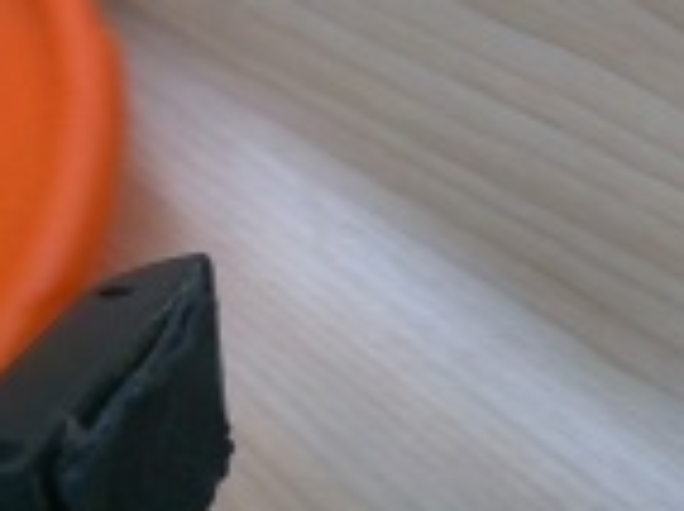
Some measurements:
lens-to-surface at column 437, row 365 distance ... 144 mm
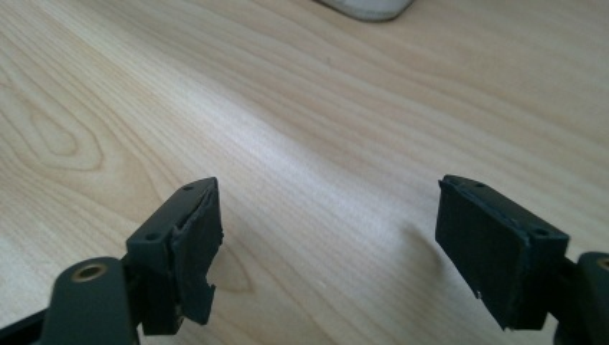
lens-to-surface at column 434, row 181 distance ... 120 mm
